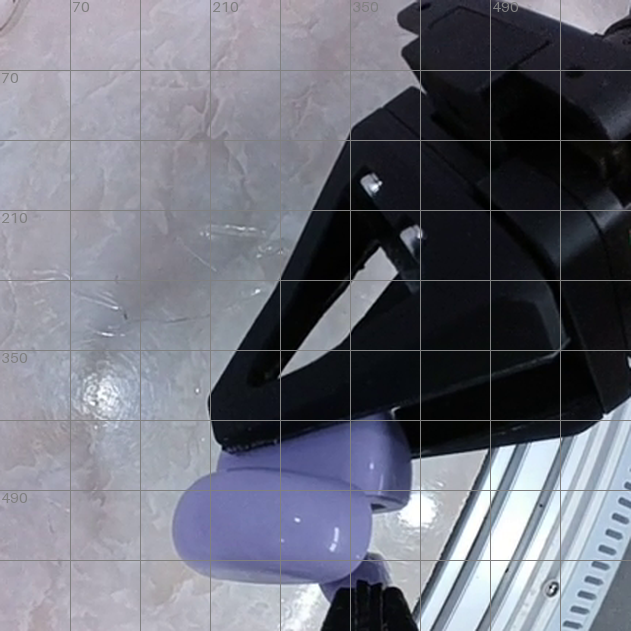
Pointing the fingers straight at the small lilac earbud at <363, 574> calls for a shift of 1 mm to the left and 7 mm up.
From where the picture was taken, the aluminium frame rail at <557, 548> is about 282 mm away.
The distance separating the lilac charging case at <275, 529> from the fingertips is 28 mm.
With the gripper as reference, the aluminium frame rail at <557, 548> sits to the right.
